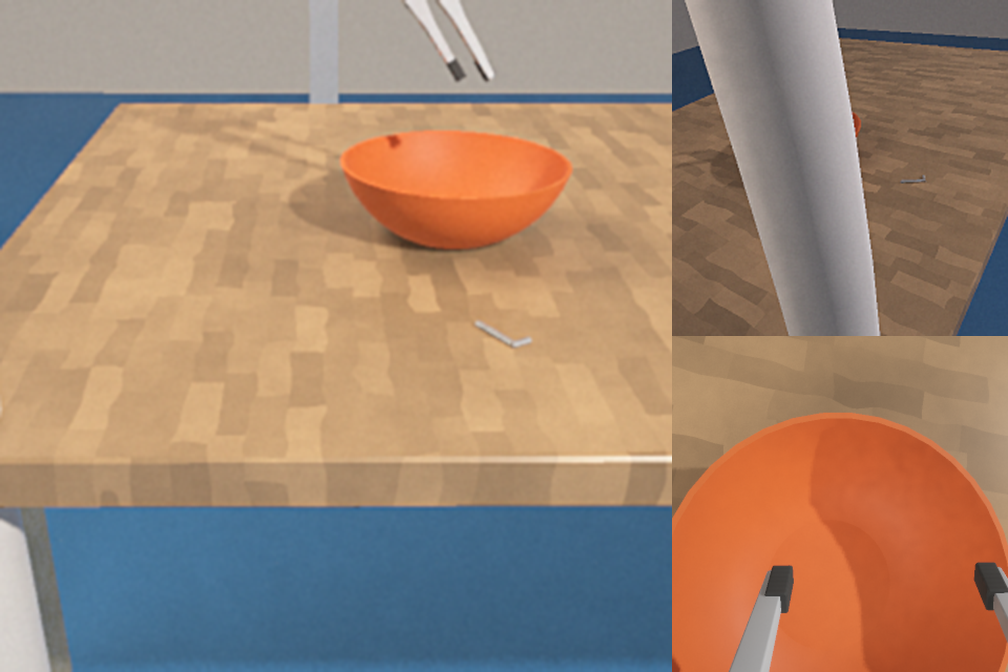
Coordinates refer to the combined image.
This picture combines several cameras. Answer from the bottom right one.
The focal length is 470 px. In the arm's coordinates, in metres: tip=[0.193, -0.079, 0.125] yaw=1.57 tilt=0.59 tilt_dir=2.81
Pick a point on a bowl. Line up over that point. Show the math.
Bowl: at (852, 556)
Going straight down, the gripper lands at: (830, 562)
Gap right in the picture ~ 0.013 m
Gap up in the picture ~ 0.003 m
Picture right, in the arm's axes = (cos(yaw), sin(yaw)) = (cos(1.57), sin(1.57)) = (0.001, 1.000)
Picture up, in the arm's axes = (-sin(yaw), cos(yaw)) = (-1.000, 0.001)
Move = gap right * picture right + gap up * picture up = 0.013 * (0.001, 1.000) + 0.003 * (-1.000, 0.001) = (-0.003, 0.013) m
New position = tip + move = (0.193, -0.079) + (-0.003, 0.013) = (0.190, -0.066) m
Length of the move = sqrt((-0.003)**2 + 0.013**2) = 0.013 m
Already lined up (within 0.02 m)? 0.013 < 0.02, so yes
